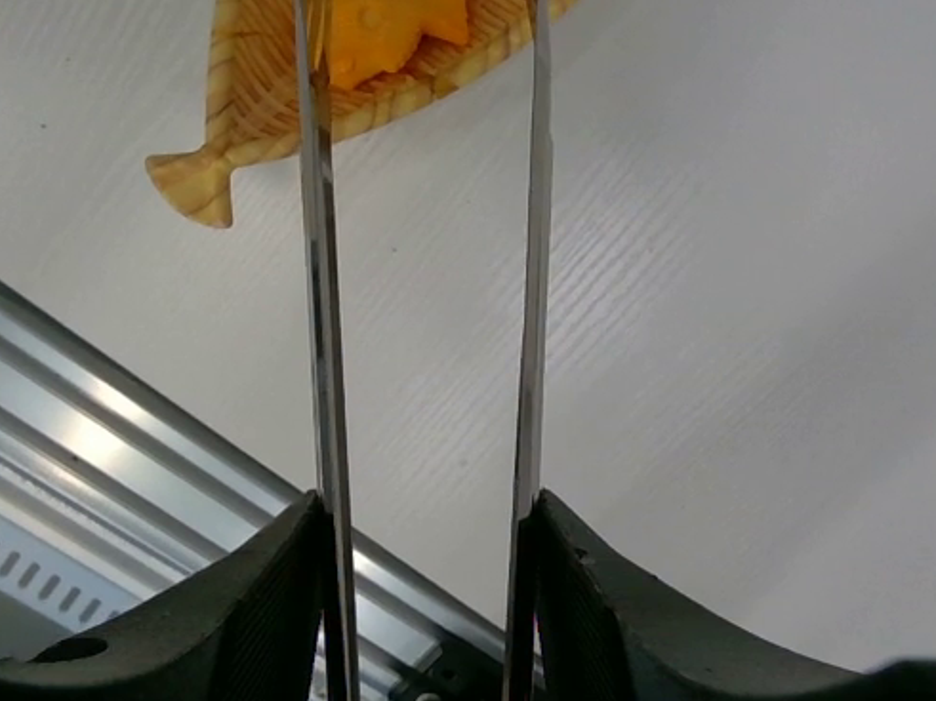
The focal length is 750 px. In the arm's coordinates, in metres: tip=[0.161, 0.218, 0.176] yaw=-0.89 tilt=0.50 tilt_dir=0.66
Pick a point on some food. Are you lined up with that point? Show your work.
Food: pixel (399, 2)
Going straight down, the gripper lands at: (426, 296)
Gap right in the image ≈ -0.009 m
Gap up in the image ≈ 0.104 m
Image right, in the arm's axes = (cos(yaw), sin(yaw)) = (cos(-0.89), sin(-0.89)) = (0.629, -0.777)
Image up, in the arm's axes = (-sin(yaw), cos(yaw)) = (0.777, 0.629)
Move = gap right × image right + gap up × image up = -0.009 × (0.629, -0.777) + 0.104 × (0.777, 0.629) = (0.075, 0.072) m
Target = tip + move = (0.161, 0.218) + (0.075, 0.072) = (0.236, 0.290) m
Distance to move = √(0.075² + 0.072²) = 0.104 m
Lined up (within 0.02 m)? 0.104 ≥ 0.02, so no
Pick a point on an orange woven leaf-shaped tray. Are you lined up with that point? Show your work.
Orange woven leaf-shaped tray: pixel (250, 69)
Going straight down, the gripper lands at: (426, 296)
Gap right in the image ≈ -0.056 m
Gap up in the image ≈ 0.082 m
Image right, in the arm's axes = (cos(yaw), sin(yaw)) = (cos(-0.89), sin(-0.89)) = (0.629, -0.777)
Image up, in the arm's axes = (-sin(yaw), cos(yaw)) = (0.777, 0.629)
Move = gap right × image right + gap up × image up = -0.056 × (0.629, -0.777) + 0.082 × (0.777, 0.629) = (0.028, 0.095) m
Target = tip + move = (0.161, 0.218) + (0.028, 0.095) = (0.189, 0.313) m
Distance to move = √(0.028² + 0.095²) = 0.099 m
Lined up (within 0.02 m)? 0.099 ≥ 0.02, so no
